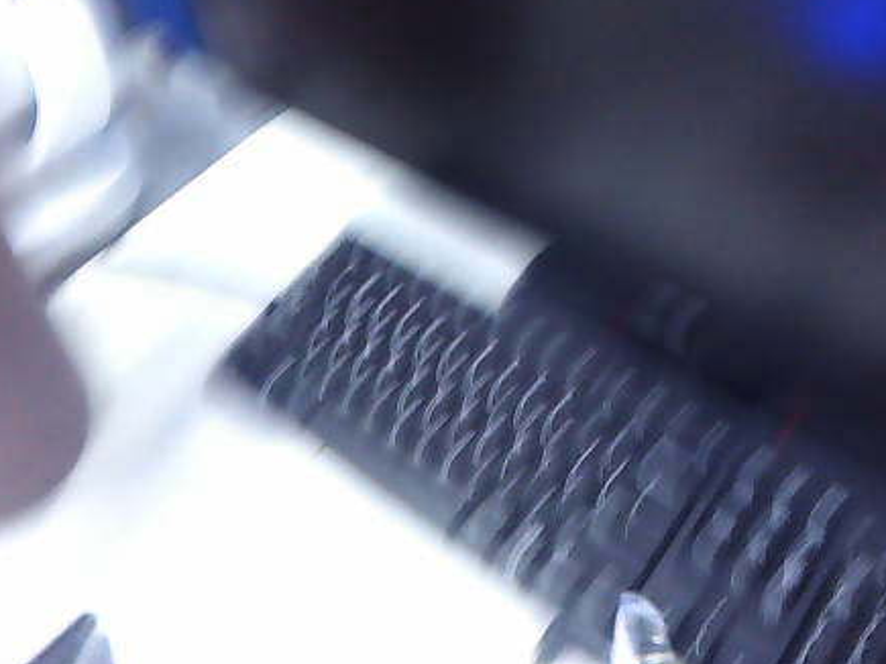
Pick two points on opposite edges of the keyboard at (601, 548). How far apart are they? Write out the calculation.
Real size ≈ 17.9 cm
Edges: (539, 659), (698, 376)
Size in the image = sqrt((698 - 539)^2 + (659 - 376)^2) = 325 px
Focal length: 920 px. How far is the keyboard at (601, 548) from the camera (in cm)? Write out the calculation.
Depth = focal length * real size / size in the image = 920 * 17.9 / 325 = 50.7 cm
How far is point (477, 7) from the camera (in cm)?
39.4
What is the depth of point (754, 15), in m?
0.309
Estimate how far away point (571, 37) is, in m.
0.370
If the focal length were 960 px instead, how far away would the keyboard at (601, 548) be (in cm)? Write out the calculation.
Depth = focal length * real size / size in the image = 960 * 17.9 / 325 = 52.9 cm
